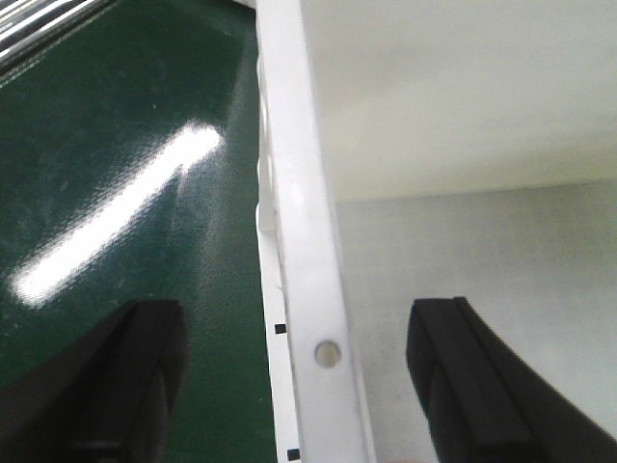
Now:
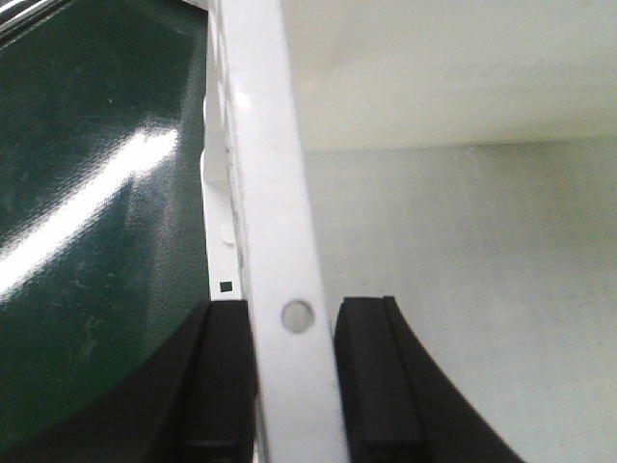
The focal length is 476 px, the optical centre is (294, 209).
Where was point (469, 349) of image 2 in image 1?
hidden
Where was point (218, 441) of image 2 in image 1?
on the gripper
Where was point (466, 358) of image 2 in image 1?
hidden
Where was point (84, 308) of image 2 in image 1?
hidden
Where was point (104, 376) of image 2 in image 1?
hidden
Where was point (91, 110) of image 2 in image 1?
[134, 116]
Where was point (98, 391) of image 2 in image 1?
hidden
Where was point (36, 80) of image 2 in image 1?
[78, 84]
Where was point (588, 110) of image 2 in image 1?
out of view
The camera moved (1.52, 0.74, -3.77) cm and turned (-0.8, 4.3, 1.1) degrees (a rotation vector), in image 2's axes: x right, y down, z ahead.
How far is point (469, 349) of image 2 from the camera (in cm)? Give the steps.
Same point in image 1: hidden, so can't triangulate
Depth ~ 33.0 cm
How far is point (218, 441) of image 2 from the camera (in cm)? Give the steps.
Same point in image 1: it moves with the camera, so can't triangulate
Depth ~ 7.3 cm
